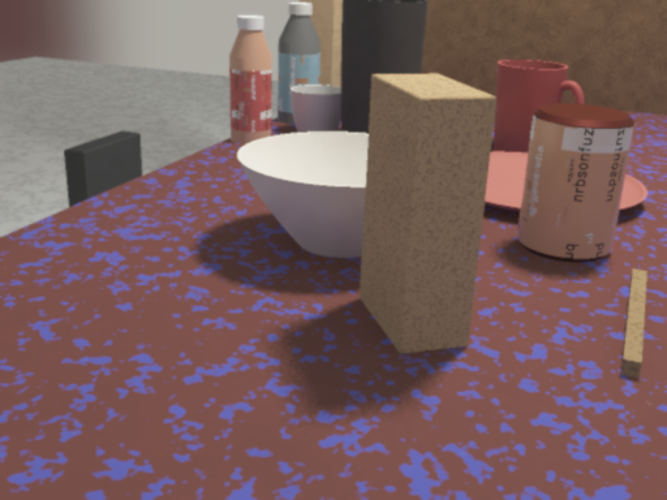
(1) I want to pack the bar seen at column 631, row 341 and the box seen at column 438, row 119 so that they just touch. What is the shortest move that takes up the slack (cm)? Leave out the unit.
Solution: 8.6
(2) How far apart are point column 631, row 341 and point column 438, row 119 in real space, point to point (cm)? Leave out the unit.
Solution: 17.8
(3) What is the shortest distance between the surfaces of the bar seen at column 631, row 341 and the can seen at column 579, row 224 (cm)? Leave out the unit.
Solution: 3.6
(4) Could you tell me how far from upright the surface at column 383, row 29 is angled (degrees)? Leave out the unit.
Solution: 1
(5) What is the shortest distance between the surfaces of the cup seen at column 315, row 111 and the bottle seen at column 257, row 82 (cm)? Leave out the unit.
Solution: 3.3
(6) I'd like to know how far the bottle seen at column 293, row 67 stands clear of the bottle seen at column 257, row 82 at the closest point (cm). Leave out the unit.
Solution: 7.9
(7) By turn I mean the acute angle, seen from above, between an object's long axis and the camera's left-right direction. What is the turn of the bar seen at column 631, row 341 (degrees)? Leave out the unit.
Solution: 68
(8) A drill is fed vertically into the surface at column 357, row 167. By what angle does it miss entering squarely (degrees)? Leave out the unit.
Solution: 57
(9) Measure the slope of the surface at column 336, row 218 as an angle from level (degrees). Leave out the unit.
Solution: 56
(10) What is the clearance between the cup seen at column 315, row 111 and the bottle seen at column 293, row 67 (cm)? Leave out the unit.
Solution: 1.8
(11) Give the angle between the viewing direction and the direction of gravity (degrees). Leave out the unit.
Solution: 69
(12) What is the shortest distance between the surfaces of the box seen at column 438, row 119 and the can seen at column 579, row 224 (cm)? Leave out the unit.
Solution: 12.5
